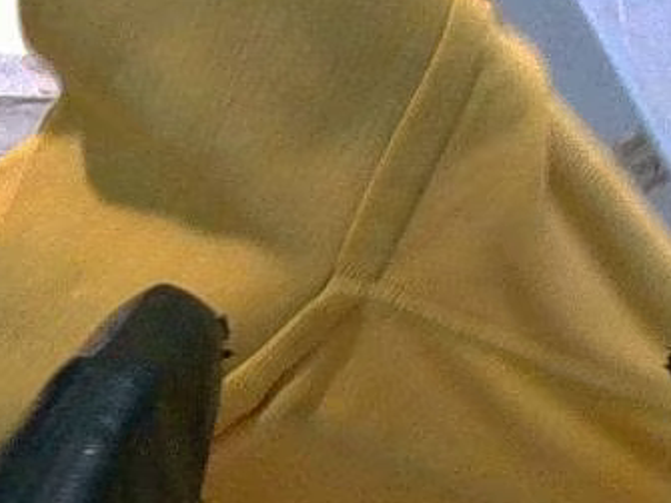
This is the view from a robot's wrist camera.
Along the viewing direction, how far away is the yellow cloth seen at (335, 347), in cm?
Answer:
Approx. 13.1 cm
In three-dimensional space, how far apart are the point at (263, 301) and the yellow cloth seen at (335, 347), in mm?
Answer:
Approx. 14 mm
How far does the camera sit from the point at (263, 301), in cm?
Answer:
Approx. 13.2 cm
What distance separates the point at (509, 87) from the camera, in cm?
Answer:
Approx. 11.1 cm
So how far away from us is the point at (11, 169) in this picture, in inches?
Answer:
Approx. 5.8 in
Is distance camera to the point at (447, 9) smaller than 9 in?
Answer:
Yes
